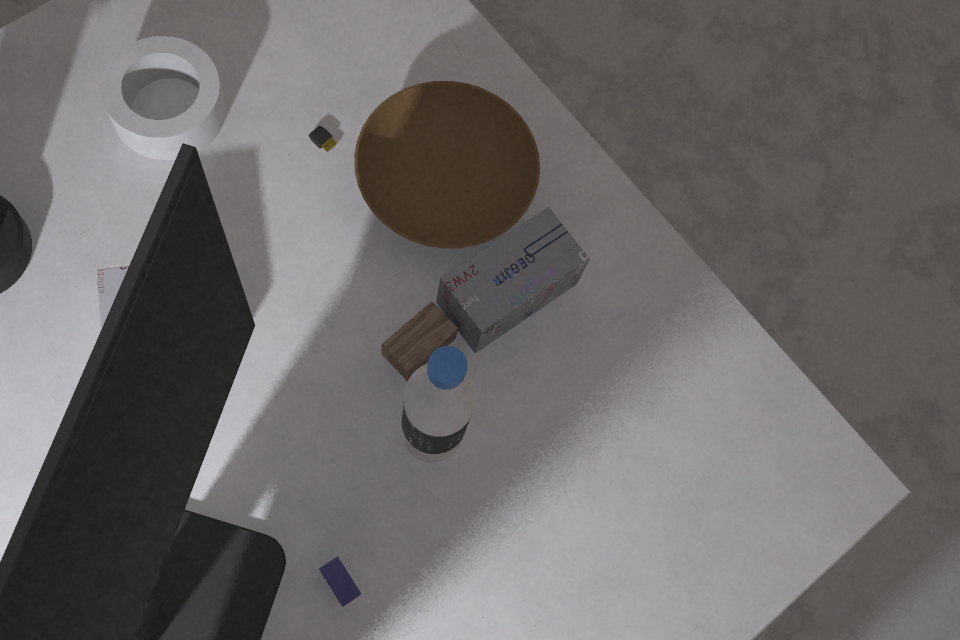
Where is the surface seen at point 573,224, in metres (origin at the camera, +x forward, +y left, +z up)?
(1.109, -0.097, 0.099)

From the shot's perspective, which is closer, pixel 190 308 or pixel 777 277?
pixel 190 308

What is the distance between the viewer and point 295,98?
1125 millimetres

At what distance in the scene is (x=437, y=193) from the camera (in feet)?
3.614

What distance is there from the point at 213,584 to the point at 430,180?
1.476 ft

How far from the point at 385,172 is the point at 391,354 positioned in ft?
0.668

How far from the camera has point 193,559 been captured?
0.958 m

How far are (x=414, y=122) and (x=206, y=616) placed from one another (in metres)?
0.527

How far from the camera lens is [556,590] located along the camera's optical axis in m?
0.989

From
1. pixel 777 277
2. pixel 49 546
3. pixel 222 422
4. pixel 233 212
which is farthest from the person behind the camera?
pixel 777 277

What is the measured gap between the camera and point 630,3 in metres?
2.222

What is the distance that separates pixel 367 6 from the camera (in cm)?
116.9

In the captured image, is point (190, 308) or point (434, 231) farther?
point (434, 231)

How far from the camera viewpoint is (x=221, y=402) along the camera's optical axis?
0.880 meters

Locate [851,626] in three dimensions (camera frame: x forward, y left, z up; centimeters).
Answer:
(185.5, -64.5, -53.2)

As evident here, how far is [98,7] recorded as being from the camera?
1138 millimetres

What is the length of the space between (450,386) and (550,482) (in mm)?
251
